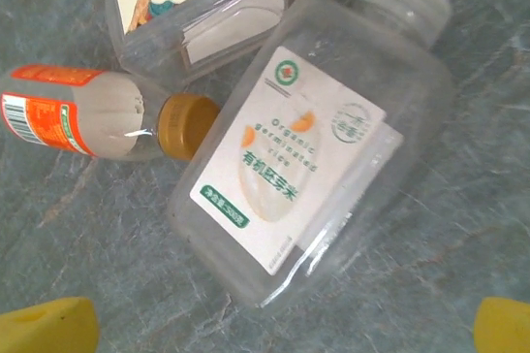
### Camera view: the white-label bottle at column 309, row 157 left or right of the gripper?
right

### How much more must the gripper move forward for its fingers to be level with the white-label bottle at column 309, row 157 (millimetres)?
82 mm

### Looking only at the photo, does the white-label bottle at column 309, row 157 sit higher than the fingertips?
yes

